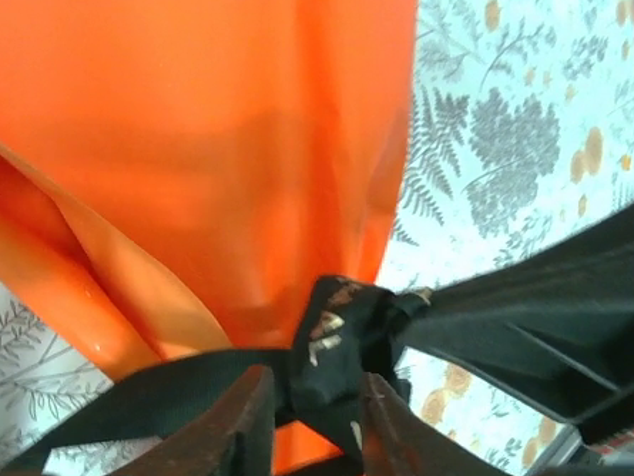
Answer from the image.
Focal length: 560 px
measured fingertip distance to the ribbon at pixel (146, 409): 61 mm.
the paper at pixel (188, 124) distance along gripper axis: 89 mm.
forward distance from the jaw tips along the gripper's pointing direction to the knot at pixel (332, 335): 23 mm.
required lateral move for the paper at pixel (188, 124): Left.
